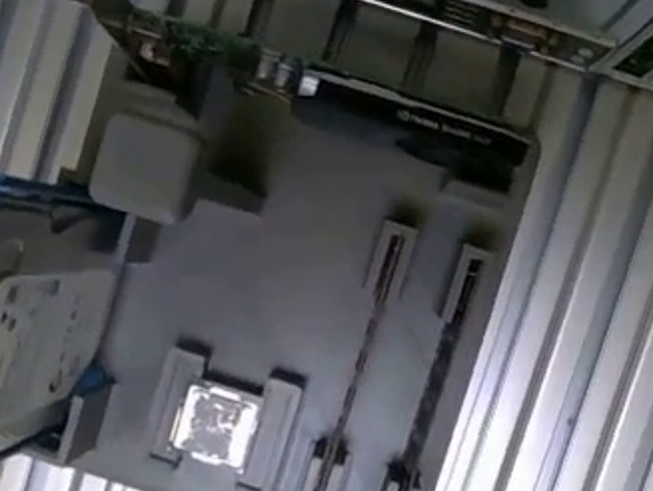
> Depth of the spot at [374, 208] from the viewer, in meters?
About 0.364 meters.
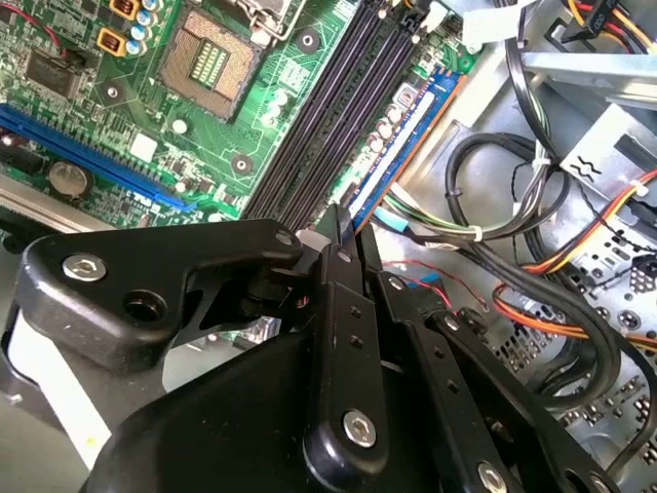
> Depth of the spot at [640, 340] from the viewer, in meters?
About 0.216 meters.
